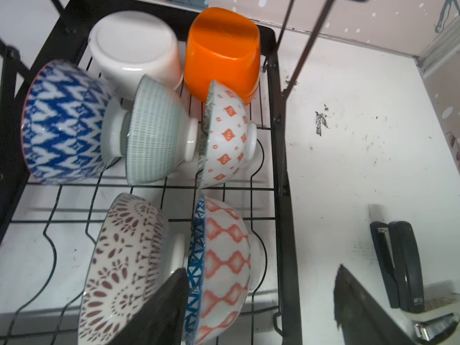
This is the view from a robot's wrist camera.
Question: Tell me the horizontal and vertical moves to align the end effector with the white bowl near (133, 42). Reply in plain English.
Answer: To line the gripper up with the white bowl near (133, 42), it should move 15.5cm left and 9.0cm up.

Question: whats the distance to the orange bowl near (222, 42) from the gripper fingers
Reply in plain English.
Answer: Measured from the fingertips, the orange bowl near (222, 42) is 24.9cm away.

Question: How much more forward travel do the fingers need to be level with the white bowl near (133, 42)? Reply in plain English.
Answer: Moving straight along its axis, the tool tip reaches the level of the white bowl near (133, 42) after 23.1cm.

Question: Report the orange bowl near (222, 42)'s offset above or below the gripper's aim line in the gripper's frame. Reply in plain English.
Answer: The TCP, moving up or down in the gripper's own frame to center on the orange bowl near (222, 42), needs to go 9.0cm up.

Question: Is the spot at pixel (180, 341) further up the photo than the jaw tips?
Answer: No.

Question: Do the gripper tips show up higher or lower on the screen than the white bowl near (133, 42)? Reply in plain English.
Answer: In the picture, the gripper tips appear lower than the white bowl near (133, 42).

